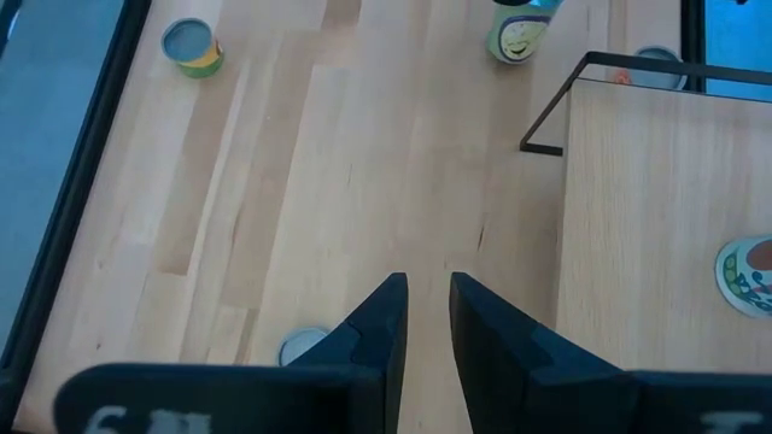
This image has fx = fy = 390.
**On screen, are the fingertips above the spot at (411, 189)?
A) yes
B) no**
B

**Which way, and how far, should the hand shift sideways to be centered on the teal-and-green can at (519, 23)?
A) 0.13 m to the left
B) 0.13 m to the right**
B

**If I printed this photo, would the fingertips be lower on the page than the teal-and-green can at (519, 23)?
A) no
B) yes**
B

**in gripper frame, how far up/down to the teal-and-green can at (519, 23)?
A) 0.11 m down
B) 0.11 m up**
B

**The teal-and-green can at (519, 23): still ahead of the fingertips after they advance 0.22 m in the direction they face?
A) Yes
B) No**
A

